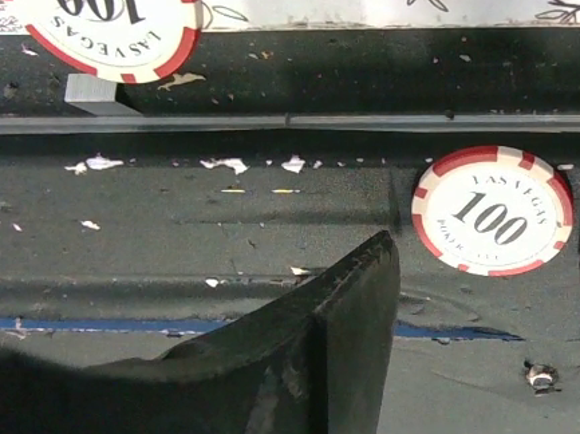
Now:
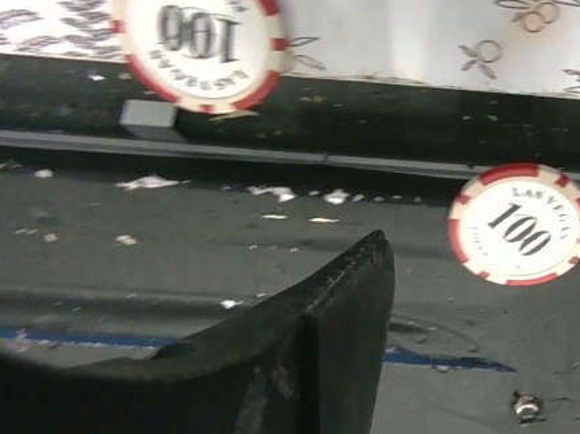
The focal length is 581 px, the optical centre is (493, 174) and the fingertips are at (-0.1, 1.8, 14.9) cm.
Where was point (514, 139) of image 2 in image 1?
[494, 80]
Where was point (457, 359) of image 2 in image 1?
[458, 329]
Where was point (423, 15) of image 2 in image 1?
out of view
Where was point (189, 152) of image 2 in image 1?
[145, 125]
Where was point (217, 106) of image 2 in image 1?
[138, 75]
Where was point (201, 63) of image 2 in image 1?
[109, 27]
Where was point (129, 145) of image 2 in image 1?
[83, 123]
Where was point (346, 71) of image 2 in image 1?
[272, 20]
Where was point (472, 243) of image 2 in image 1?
[441, 236]
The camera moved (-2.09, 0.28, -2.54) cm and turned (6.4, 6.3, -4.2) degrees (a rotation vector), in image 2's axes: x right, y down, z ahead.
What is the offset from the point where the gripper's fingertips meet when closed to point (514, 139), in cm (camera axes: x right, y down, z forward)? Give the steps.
In image 1: (494, 80)
Lens distortion: small
Corrected for the turn = (494, 80) rotated by (-6.4, -6.3, 4.2) degrees = (435, 143)
Parallax in x = 435 - 514 = -79 px
Pixels from centre = 435 - 493 = -58 px
Depth = (focal length * move right - pixels from centre * move ahead) / parallax = (581 * (-2.09) - (-58) * (-2.54)) / (-79) = (-1214.29 - 147.32) / (-79) = -1361.61 / (-79) = 17.2 cm
Right of the camera = (x - centre x) * depth / focal length = (514 - 493) * 17.2 / 581 = 0.6 cm
Down from the camera = (y - centre y) * depth / focal length = (139 - 174) * 17.2 / 581 = -1.0 cm
Offset = (right, down, depth) - fingertips = (0.6, -1.0, 17.2) - (-0.1, 1.8, 14.9) = (0.7, -2.8, 2.3) cm
Between the fingers? no
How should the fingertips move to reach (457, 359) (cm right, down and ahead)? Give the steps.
In image 1: (458, 329)
Lens distortion: small
Corrected for the turn = (458, 329) rotated by (-6.4, -6.3, 4.2) degrees = (376, 398)
Parallax in x = 376 - 457 = -81 px
Pixels from centre = 376 - 493 = -117 px
Depth = (focal length * move right - pixels from centre * move ahead) / parallax = (581 * (-2.09) - (-117) * (-2.54)) / (-81) = (-1214.29 - 297.18) / (-81) = -1511.47 / (-81) = 18.7 cm
Right of the camera = (x - centre x) * depth / focal length = (457 - 493) * 18.7 / 581 = -1.2 cm
Down from the camera = (y - centre y) * depth / focal length = (359 - 174) * 18.7 / 581 = 6.0 cm
Offset = (right, down, depth) - fingertips = (-1.2, 6.0, 18.7) - (-0.1, 1.8, 14.9) = (-1.1, 4.2, 3.8) cm
Between the fingers? no
